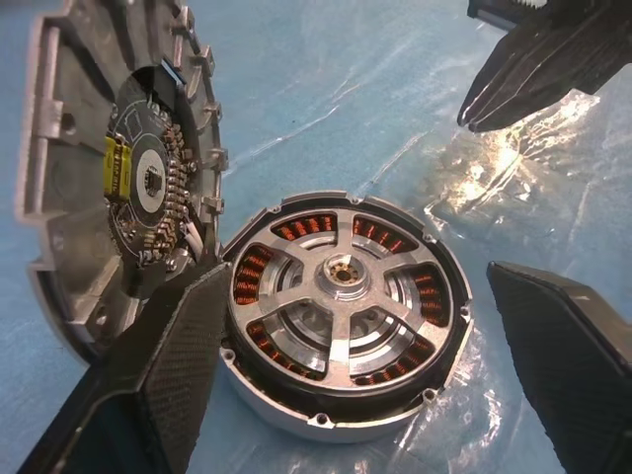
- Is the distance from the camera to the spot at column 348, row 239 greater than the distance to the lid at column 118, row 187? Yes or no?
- yes
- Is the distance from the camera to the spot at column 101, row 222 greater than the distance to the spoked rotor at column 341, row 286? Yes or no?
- no
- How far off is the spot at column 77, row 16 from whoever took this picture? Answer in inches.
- approx. 2.6 inches
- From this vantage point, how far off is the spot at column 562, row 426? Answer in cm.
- approx. 7.2 centimetres
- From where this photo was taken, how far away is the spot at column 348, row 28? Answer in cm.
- approx. 35.8 centimetres
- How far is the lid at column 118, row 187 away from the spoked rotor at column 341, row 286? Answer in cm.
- approx. 8.5 centimetres
